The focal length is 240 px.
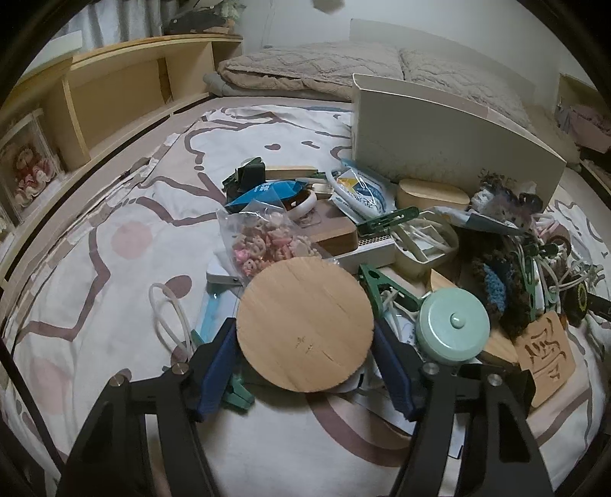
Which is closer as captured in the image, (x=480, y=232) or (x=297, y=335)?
(x=297, y=335)

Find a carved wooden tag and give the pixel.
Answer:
(546, 352)

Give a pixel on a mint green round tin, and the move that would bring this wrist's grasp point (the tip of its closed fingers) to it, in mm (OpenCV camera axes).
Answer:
[453, 331], offset (84, 4, -23)

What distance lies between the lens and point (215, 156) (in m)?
0.294

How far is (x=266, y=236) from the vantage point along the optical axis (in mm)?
138

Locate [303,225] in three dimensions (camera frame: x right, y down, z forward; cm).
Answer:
(0.0, -2.6, 16.7)

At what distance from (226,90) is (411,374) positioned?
99.7 centimetres

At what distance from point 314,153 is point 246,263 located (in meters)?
0.251

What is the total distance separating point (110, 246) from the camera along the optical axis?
0.166m

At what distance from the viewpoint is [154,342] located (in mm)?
114

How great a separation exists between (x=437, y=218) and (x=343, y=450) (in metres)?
0.184

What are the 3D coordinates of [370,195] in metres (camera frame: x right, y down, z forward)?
(0.060, -0.059, 0.198)

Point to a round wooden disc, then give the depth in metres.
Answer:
(304, 325), 0.103 metres

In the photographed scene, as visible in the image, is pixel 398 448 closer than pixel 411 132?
Yes

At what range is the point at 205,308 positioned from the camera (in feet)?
0.430

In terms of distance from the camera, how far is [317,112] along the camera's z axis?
435mm

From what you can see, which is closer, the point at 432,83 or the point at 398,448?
the point at 398,448

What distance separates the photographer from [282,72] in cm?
64.4

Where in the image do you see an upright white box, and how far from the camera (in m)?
(451, 142), 0.180 m

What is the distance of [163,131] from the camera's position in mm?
460

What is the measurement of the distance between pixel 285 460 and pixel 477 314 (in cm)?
13.2
